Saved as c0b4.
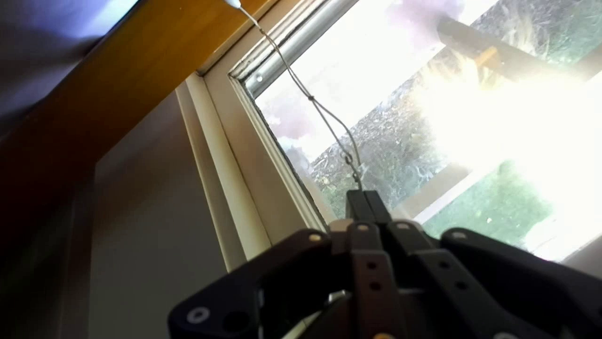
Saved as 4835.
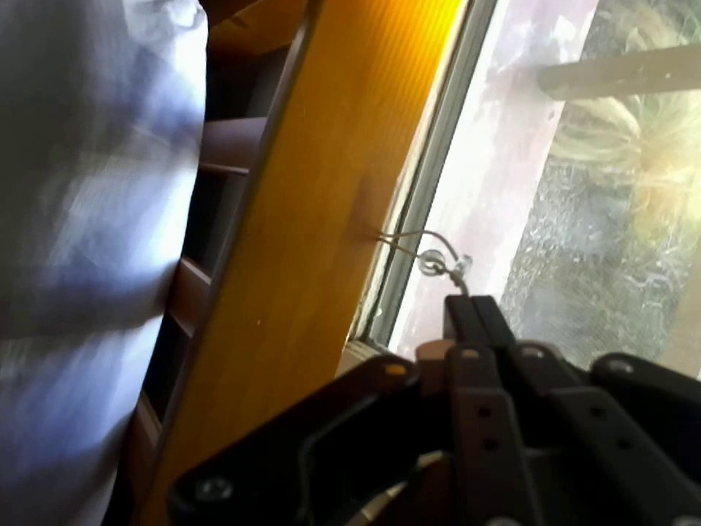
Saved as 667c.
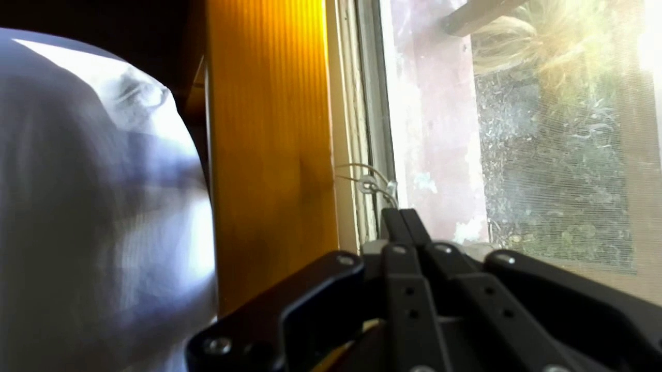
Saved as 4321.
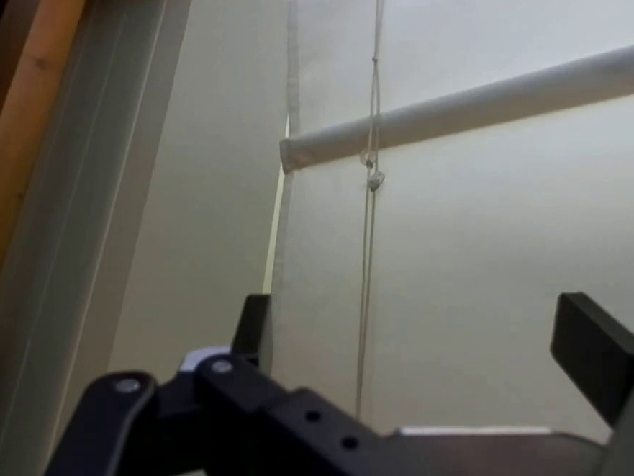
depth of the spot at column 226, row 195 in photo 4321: 39.7 centimeters
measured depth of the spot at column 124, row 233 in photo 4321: 45.5 centimeters
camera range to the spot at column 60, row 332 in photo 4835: 28.7 centimeters
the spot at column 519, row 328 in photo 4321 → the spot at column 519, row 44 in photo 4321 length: 15.3 centimeters
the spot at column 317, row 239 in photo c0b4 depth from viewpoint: 12.0 centimeters
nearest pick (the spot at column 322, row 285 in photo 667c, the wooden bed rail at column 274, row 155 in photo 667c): the spot at column 322, row 285 in photo 667c
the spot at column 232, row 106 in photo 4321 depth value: 42.9 centimeters
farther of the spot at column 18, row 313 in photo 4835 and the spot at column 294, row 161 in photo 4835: the spot at column 18, row 313 in photo 4835
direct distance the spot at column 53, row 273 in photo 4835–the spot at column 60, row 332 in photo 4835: 3.2 centimeters
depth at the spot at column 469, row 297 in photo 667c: 9.6 centimeters
